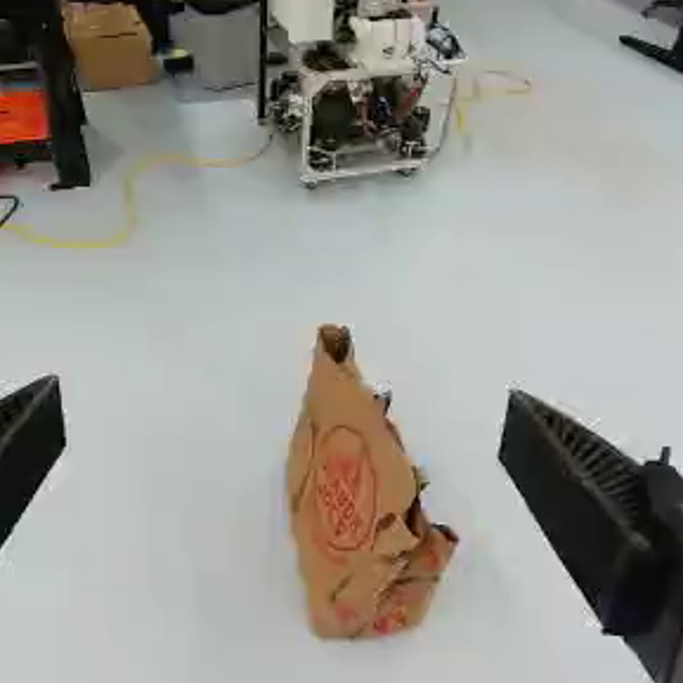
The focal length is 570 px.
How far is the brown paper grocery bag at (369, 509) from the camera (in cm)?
87.0
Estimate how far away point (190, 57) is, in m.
2.61
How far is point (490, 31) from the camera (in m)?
3.16
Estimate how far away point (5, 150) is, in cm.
177.9
